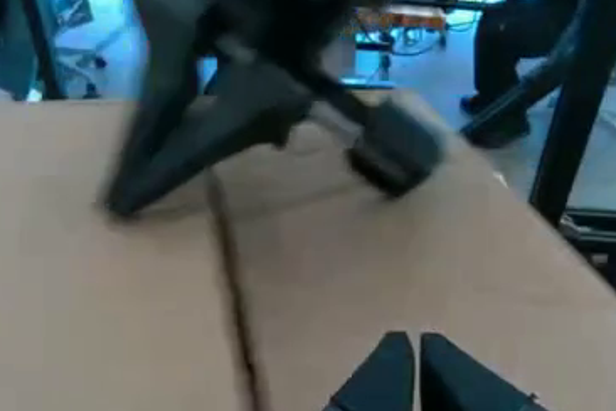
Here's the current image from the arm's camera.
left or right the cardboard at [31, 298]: Left.
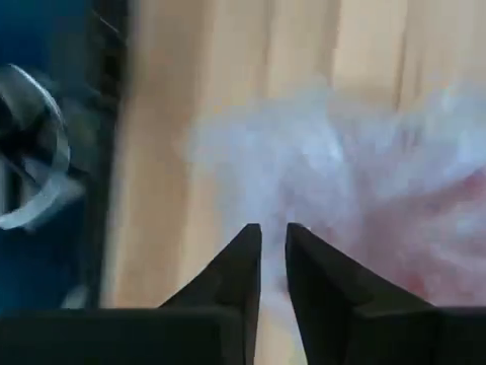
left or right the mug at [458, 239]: Right.
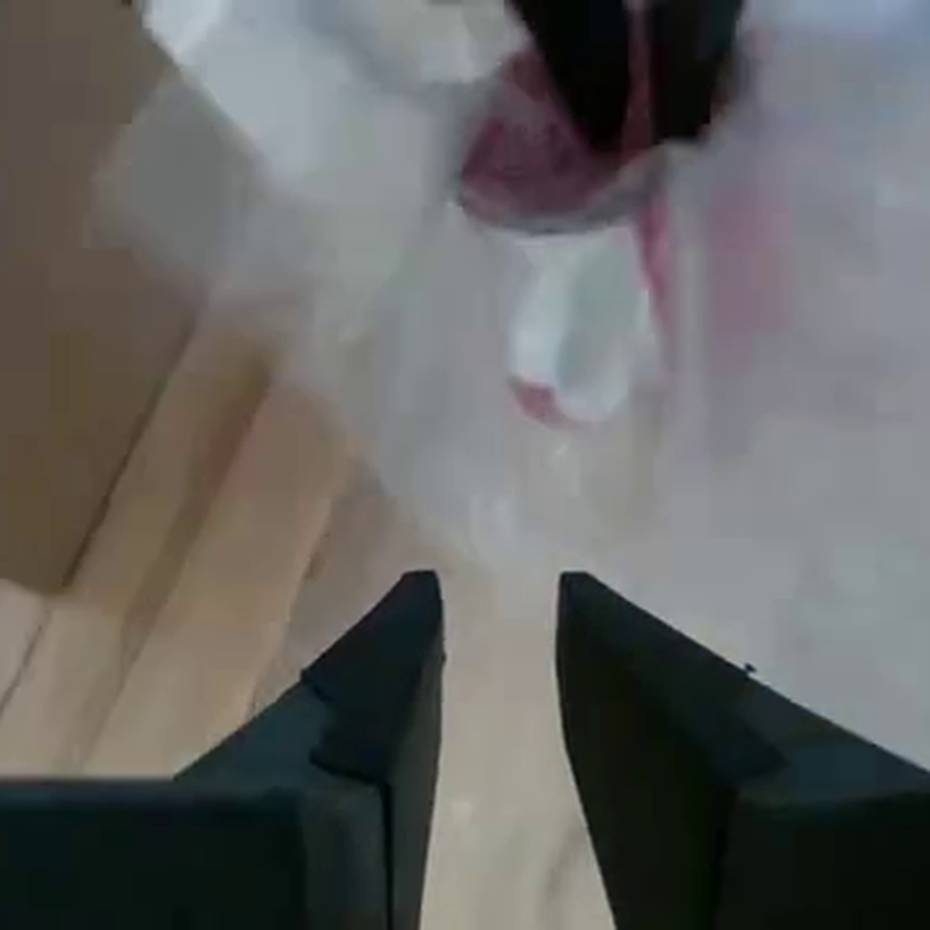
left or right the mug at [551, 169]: Right.
